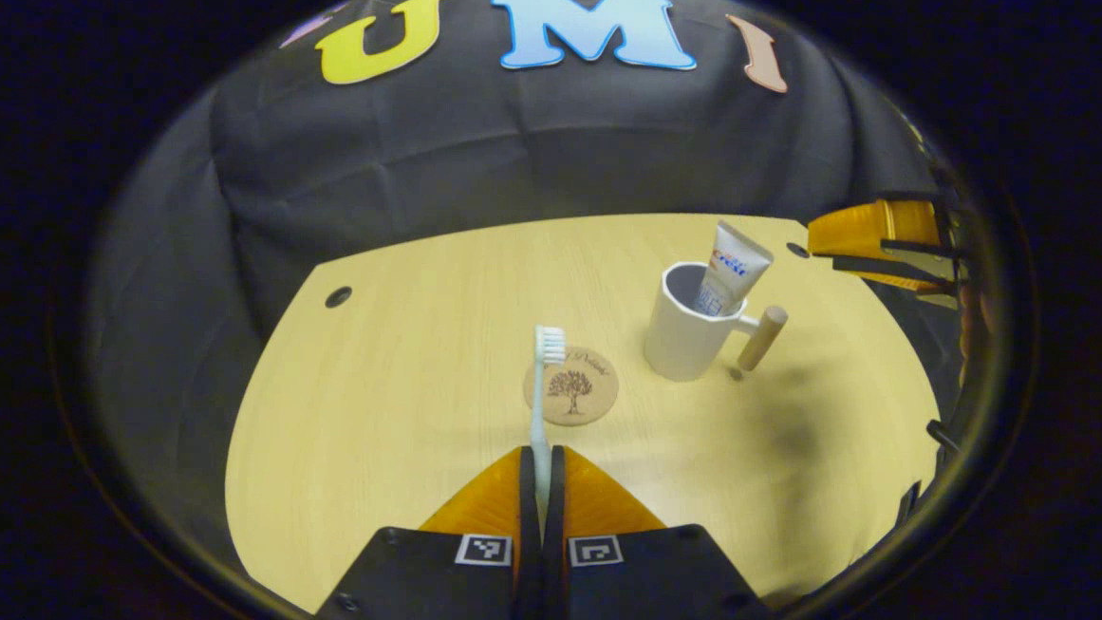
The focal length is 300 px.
farther object (the round cork coaster | the white cup)	round cork coaster
the round cork coaster span across (millimetres)	76
est. distance the toothbrush at (x=549, y=336) to the white cup at (x=683, y=339) (millimetres)	157
